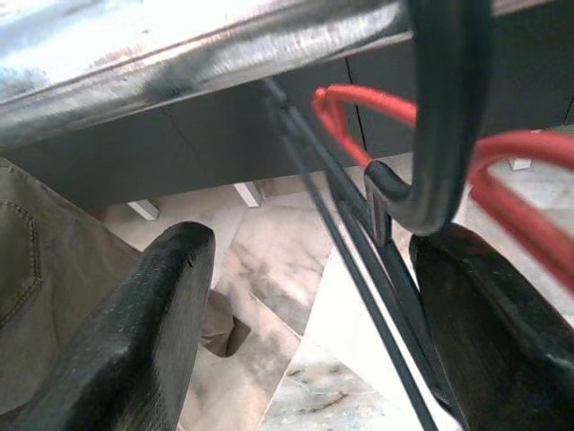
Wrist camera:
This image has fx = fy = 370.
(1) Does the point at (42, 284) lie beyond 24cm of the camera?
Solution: yes
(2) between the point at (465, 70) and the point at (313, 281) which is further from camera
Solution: point at (313, 281)
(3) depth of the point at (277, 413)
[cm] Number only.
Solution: 79.6
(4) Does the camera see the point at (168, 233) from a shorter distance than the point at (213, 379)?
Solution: yes
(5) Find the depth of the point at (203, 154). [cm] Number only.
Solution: 83.9
